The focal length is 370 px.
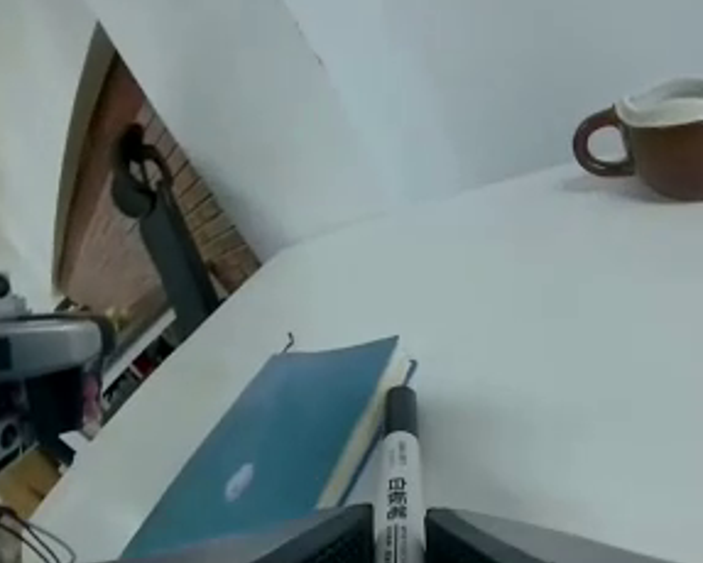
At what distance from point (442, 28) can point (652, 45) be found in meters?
0.282

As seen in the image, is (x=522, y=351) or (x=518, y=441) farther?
(x=522, y=351)

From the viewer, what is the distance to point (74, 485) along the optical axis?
35.7 cm

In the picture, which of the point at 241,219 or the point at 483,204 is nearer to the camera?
the point at 483,204

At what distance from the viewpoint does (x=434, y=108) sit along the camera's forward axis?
558 millimetres

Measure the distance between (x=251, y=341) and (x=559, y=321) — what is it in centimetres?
31.4

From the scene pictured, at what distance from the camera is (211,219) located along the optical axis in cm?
119.0

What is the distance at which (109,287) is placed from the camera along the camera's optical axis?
2.329 metres

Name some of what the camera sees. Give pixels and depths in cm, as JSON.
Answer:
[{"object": "blue rectangular notebook", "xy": [258, 451], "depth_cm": 21.2}]

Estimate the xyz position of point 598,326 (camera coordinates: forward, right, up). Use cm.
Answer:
(15.9, 12.3, -2.1)

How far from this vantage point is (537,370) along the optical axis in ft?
0.522

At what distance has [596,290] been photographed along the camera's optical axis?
0.590 ft

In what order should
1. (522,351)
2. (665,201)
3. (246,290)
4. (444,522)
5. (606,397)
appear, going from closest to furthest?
1. (444,522)
2. (606,397)
3. (522,351)
4. (665,201)
5. (246,290)

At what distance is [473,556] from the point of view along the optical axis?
0.229 feet

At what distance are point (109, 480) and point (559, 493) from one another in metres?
0.405

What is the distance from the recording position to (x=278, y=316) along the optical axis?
0.411 metres

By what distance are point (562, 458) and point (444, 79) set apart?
0.554 metres

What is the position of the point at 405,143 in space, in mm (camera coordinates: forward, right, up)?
(511, 73, 197)
